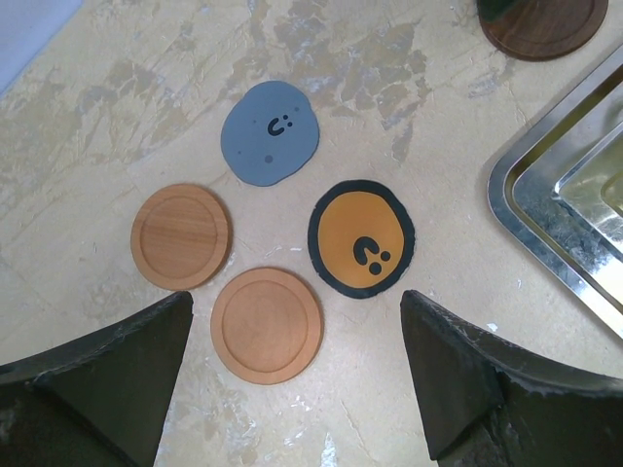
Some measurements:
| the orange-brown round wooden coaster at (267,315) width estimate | 89 mm |
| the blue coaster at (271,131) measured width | 87 mm |
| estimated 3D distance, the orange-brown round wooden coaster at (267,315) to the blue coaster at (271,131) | 150 mm |
